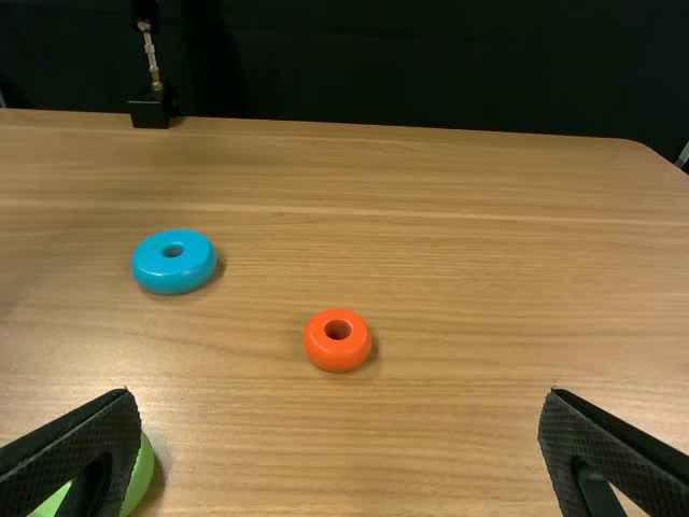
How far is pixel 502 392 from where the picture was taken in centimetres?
26.1

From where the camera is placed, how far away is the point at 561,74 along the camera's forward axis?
25.65 inches

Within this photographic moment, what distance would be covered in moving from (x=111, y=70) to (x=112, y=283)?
1.736 ft

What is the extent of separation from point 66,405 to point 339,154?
0.39 meters

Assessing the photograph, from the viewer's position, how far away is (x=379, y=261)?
0.36 metres

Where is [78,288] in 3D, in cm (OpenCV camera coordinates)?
(-19.5, 2.1, 31.2)

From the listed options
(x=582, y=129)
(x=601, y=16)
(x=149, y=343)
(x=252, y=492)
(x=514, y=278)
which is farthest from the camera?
(x=582, y=129)

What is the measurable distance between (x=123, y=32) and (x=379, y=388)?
2.244ft

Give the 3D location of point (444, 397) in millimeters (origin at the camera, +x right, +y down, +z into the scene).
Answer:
(66, 85, 257)

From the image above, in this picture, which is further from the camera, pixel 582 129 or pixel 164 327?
pixel 582 129

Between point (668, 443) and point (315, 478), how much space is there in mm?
205

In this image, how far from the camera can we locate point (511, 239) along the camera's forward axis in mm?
394

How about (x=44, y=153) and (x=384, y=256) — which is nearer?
(x=384, y=256)

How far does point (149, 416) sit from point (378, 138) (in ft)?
1.46

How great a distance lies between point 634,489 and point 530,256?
1.102 feet

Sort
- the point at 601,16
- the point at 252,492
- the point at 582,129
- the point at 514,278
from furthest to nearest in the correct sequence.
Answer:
the point at 582,129 > the point at 601,16 > the point at 514,278 > the point at 252,492

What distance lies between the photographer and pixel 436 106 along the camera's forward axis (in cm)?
69.0

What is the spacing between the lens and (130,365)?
262 mm

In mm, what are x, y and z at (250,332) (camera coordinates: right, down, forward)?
(-60, 50, 289)

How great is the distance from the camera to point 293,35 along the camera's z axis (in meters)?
0.64

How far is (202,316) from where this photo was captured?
29.7cm

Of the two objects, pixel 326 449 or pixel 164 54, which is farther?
pixel 164 54

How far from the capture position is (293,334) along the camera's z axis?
28.9 centimetres
